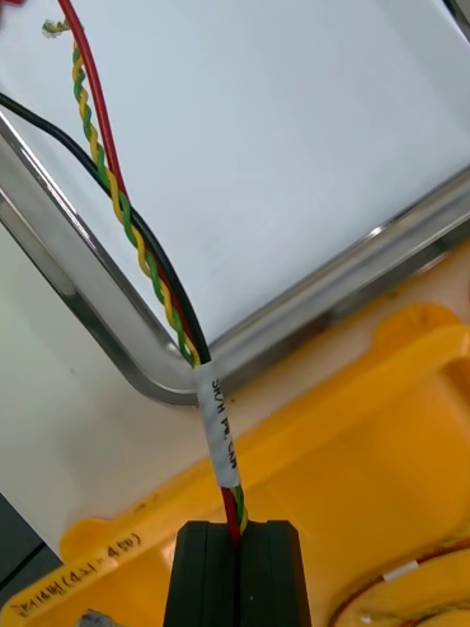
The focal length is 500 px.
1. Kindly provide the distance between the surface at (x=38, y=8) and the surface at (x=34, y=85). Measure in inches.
1.5 in
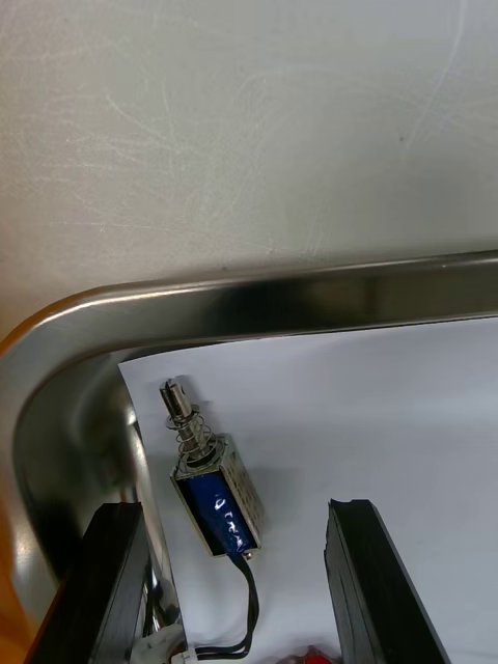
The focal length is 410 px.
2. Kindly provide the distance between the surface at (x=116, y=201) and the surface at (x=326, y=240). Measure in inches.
2.0 in
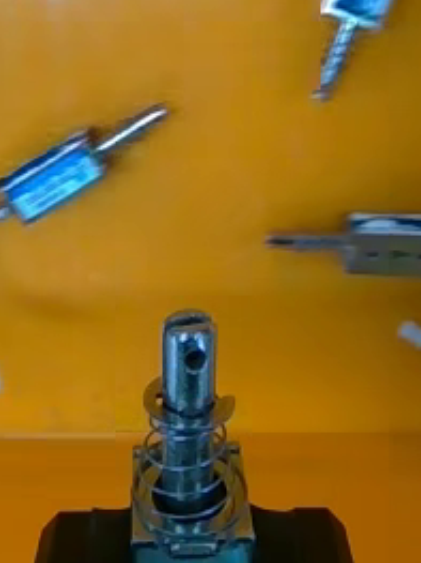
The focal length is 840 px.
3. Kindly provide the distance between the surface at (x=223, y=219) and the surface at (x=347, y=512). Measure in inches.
3.7 in
